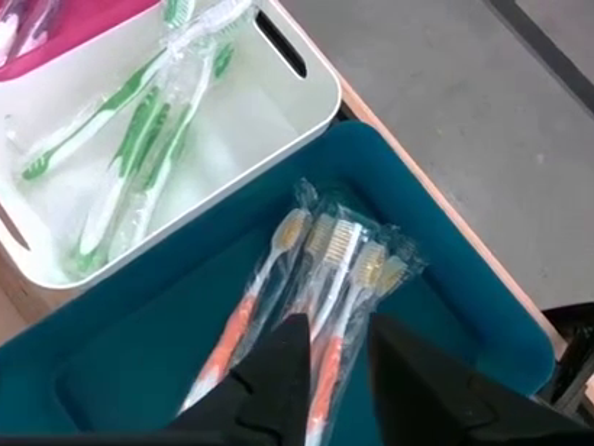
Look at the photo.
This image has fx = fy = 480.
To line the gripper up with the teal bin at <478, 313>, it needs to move 9.9 centimeters right.
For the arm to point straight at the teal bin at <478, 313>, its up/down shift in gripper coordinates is 8.1 centimeters down.
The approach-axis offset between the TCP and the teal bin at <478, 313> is 17.2 centimeters.
